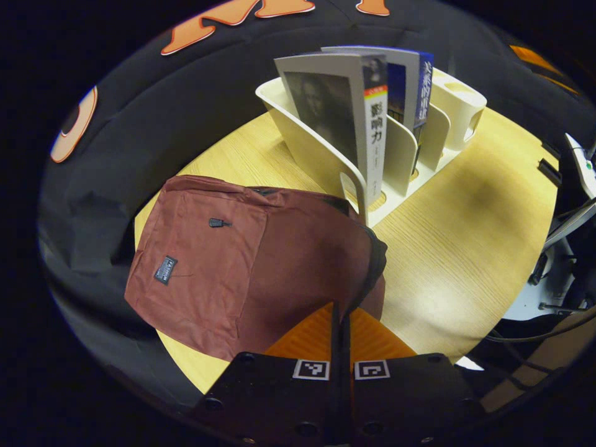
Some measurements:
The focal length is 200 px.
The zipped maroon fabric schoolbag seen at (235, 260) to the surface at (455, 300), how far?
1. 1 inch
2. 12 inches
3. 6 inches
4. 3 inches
2.

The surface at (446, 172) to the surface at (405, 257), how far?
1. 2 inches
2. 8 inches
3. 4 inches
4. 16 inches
2.

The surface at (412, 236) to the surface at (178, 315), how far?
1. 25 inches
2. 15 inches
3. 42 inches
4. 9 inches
2.

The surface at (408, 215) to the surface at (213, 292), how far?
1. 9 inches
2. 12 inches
2.

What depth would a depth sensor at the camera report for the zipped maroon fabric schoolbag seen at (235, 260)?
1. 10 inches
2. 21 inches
1.

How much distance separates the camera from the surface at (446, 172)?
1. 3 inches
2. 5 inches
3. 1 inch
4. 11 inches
4.

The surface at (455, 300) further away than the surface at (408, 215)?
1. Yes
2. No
2.

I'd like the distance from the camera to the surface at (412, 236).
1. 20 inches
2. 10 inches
2.

